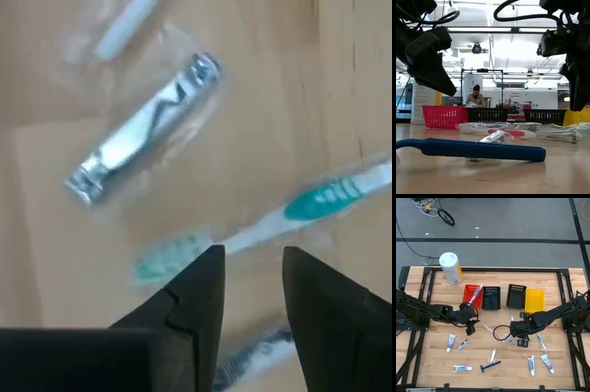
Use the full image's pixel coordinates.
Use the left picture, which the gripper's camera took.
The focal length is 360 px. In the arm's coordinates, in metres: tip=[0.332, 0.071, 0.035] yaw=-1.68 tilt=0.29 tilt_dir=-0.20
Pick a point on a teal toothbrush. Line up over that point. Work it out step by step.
Teal toothbrush: at (318, 207)
Where the gripper would land: (249, 234)
Error right in the picture ~ 0.028 m
Error up in the picture ~ 0.012 m
Picture right, in the arm's axes = (cos(yaw), sin(yaw)) = (cos(-1.68), sin(-1.68)) = (-0.109, -0.994)
Picture up, in the arm's axes = (-sin(yaw), cos(yaw)) = (0.994, -0.109)
Move = error right * picture right + error up * picture up = 0.028 * (-0.109, -0.994) + 0.012 * (0.994, -0.109) = (0.009, -0.029) m
Target = tip + move = (0.332, 0.071) + (0.009, -0.029) = (0.341, 0.042) m
Distance to move = sqrt(0.009**2 + (-0.029)**2) = 0.030 m
Already lined up (within 0.02 m)? 0.030 >= 0.02, so no
